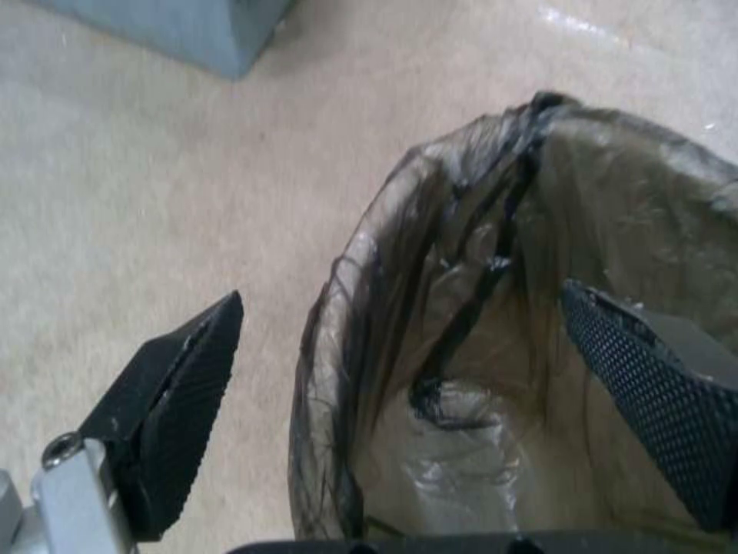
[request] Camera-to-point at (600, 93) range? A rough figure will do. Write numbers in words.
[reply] Sixty centimetres.
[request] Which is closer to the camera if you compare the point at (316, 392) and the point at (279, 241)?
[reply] The point at (316, 392).
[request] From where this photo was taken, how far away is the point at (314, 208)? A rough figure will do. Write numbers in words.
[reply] Forty-seven centimetres.
